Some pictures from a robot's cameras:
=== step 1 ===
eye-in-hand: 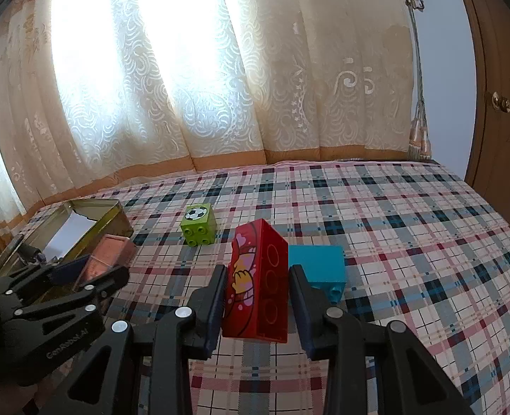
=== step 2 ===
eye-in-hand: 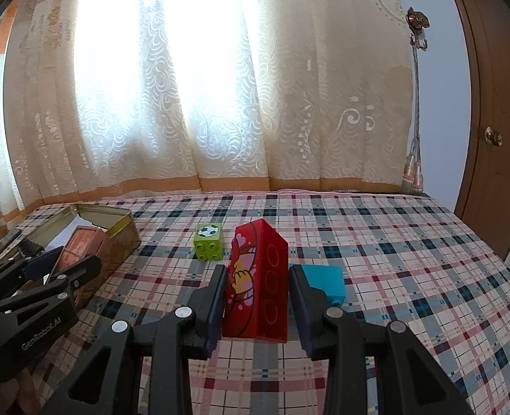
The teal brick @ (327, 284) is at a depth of 6.8 inches.
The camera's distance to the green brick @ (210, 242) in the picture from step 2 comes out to 9.7 inches.
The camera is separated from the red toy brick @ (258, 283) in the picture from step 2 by 3.8 inches.
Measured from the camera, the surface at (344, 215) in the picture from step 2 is 13.4 inches away.
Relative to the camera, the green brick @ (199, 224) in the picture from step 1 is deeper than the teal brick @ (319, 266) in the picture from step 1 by 2.8 inches.
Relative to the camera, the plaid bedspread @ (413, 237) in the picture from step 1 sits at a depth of 7.9 inches.
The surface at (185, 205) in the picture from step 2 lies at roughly 15.6 inches from the camera.
